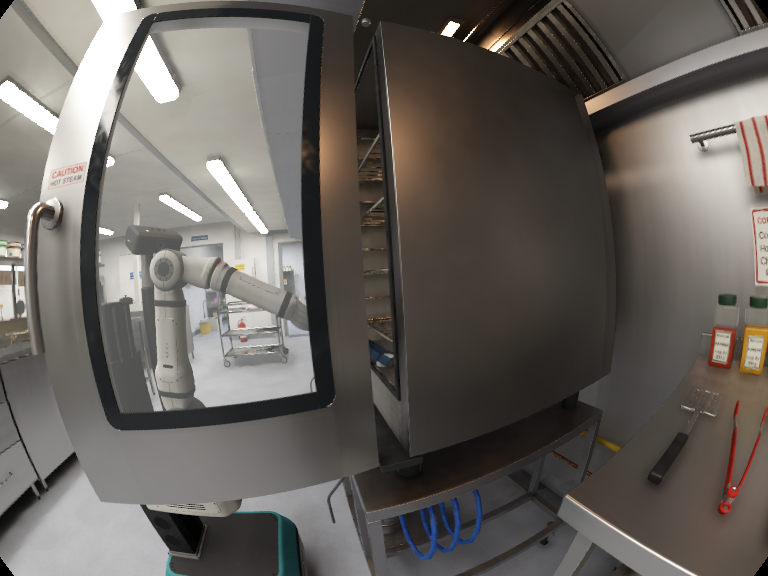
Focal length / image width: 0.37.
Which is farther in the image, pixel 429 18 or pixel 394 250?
pixel 429 18

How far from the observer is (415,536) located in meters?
0.768

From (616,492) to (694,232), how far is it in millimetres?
835

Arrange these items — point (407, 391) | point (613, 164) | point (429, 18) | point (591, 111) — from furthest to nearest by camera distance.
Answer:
point (429, 18) → point (613, 164) → point (591, 111) → point (407, 391)

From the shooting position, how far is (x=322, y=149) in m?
0.402

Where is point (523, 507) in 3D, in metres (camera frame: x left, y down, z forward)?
(-0.678, 1.067, 0.963)

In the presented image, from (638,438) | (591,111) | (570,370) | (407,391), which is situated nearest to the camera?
(638,438)

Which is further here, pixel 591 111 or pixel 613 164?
pixel 613 164

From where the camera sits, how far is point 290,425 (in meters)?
0.385

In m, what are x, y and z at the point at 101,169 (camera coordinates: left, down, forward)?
(0.414, -0.174, 0.238)

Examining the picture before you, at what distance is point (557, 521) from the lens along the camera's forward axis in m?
0.676

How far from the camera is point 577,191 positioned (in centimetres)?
59.4

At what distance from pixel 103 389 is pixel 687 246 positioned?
4.563ft

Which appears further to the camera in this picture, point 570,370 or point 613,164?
point 613,164

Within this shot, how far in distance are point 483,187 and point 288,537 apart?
1.244 meters

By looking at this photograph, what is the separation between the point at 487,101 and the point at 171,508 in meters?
1.286

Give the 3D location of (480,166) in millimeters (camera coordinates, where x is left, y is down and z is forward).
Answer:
(-190, -239, 500)

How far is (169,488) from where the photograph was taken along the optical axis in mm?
281

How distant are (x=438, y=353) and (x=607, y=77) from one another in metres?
1.044

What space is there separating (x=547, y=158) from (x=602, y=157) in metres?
0.506

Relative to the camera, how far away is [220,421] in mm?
334

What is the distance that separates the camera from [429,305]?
47.5 cm

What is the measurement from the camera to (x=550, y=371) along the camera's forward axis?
57.4cm
